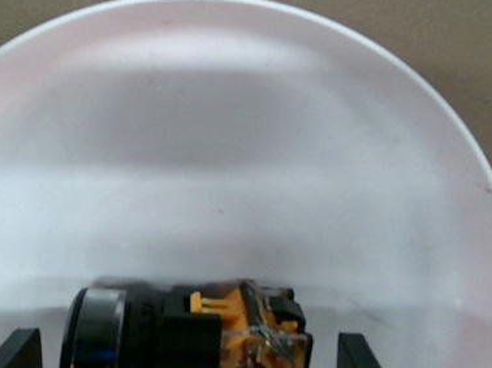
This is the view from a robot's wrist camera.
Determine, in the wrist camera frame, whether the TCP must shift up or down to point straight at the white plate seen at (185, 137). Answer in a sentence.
Shift up, then it points at the white plate.
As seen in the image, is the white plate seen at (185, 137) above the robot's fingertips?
Yes.
